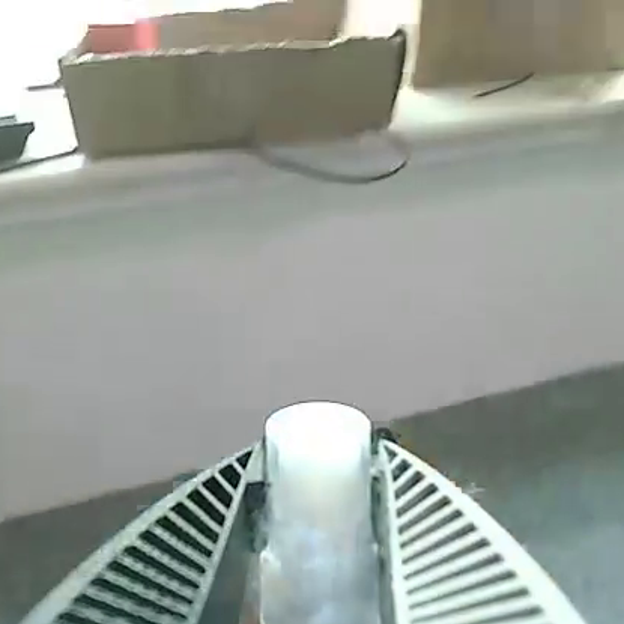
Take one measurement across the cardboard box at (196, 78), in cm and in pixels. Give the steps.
Actual size ≈ 17.7 cm
Edge pixels: (67, 90), (402, 61)
Size in pixels = sqrt((402 - 67)^2 + (90 - 61)^2) = 336 px
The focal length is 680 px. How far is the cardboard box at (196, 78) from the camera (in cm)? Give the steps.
Depth = focal length * actual size / size in pixels = 680 * 17.7 / 336 = 35.8 cm
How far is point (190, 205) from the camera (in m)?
0.438
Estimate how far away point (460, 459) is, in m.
0.564
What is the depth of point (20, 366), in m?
0.463
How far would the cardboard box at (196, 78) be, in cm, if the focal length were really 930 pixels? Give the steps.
Depth = focal length * actual size / size in pixels = 930 * 17.7 / 336 = 49.0 cm
